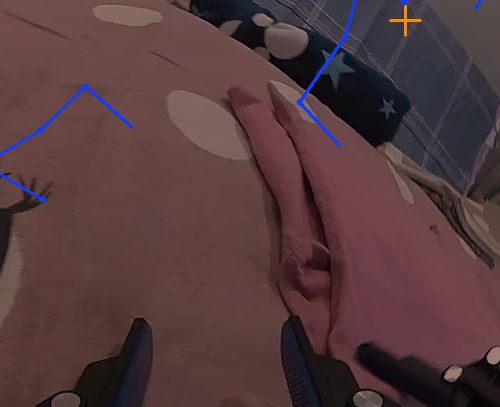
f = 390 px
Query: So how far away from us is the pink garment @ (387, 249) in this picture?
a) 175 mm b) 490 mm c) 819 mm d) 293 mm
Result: d
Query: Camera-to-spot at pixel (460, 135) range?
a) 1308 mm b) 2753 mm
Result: a
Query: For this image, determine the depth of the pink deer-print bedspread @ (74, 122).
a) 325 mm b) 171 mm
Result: b
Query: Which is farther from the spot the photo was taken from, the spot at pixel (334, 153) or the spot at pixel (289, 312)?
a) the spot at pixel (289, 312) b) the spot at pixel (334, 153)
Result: b
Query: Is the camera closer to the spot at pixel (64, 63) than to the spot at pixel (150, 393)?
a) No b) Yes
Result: a
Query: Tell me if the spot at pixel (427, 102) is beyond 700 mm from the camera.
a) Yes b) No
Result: a
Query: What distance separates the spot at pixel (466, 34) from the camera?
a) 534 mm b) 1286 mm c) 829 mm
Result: b
